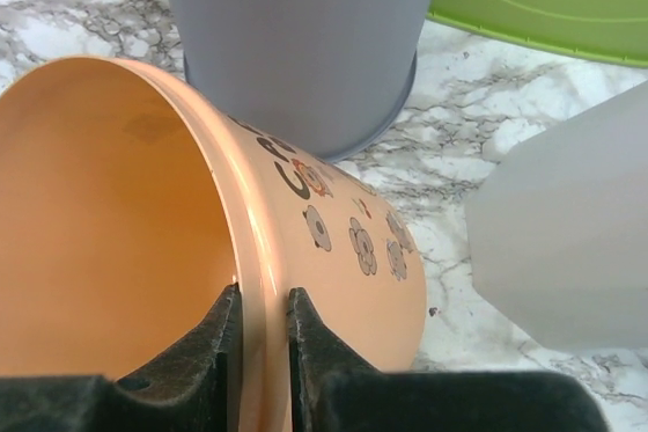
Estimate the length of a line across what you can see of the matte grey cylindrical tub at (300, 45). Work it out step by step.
Real span ~ 19.5 cm
Opposite edges: (186, 59), (414, 59)
Apparent span = 414 - 186 = 228 px
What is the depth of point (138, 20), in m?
0.503
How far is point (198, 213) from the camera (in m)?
0.314
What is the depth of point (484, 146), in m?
0.470
